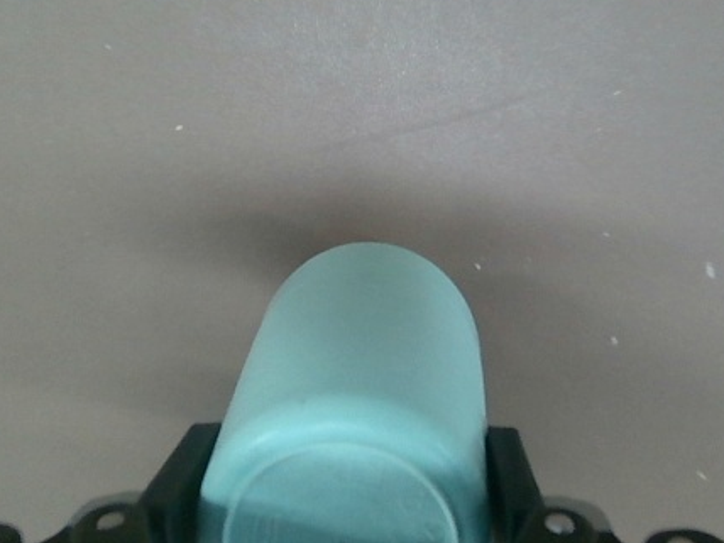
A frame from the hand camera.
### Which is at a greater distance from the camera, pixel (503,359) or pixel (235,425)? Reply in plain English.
Pixel (503,359) is the farther one.

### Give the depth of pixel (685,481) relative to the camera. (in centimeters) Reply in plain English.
Roughly 24.6 centimeters from the viewpoint.

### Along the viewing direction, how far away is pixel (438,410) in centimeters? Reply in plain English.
Approximately 12.6 centimeters.

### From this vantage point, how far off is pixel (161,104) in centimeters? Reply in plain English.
Pixel (161,104) sits about 23.2 centimeters away.

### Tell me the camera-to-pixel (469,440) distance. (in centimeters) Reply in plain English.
Looks like 12.7 centimeters.

